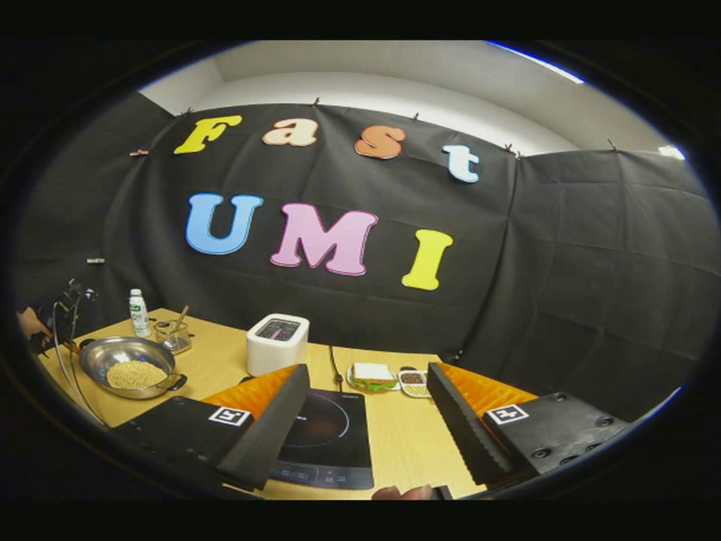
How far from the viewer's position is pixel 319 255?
2.731 feet

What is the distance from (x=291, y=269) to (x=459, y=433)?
0.826 meters

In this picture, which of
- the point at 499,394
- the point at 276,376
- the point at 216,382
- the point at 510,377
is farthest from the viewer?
the point at 510,377

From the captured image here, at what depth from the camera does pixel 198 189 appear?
0.734 meters

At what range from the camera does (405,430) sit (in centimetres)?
34.5

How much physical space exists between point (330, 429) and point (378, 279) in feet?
2.060

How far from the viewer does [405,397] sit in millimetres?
477

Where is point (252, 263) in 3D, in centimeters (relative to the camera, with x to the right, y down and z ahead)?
(-42.1, -3.9, 81.8)

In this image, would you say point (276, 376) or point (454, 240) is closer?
point (276, 376)

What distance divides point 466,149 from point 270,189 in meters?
0.892

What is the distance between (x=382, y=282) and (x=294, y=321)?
0.380m

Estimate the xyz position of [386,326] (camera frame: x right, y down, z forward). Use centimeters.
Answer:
(10.2, 24.9, 87.2)

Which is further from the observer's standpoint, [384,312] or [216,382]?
[384,312]

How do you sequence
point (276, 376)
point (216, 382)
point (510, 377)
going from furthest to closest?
point (510, 377) → point (216, 382) → point (276, 376)

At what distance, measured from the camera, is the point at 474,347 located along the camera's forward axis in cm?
90.2

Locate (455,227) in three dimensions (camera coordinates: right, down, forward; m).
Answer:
(0.384, -0.207, 0.855)

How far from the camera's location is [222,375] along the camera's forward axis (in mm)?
435

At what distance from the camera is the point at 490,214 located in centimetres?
85.9

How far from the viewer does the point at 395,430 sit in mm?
343

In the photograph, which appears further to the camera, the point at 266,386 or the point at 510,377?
the point at 510,377

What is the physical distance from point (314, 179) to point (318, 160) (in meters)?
0.101

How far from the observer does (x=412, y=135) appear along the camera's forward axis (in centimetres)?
80.5

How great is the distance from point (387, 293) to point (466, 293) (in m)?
0.343
